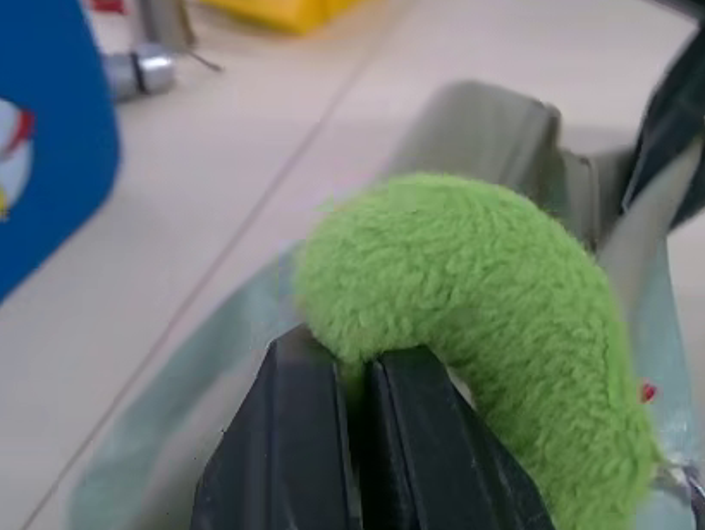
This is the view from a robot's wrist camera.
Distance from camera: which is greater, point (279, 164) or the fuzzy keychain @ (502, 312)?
point (279, 164)

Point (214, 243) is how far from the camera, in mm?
398

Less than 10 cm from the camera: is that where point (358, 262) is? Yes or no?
Yes

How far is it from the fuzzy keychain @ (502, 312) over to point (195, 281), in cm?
31

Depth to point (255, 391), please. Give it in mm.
75

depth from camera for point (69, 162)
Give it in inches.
15

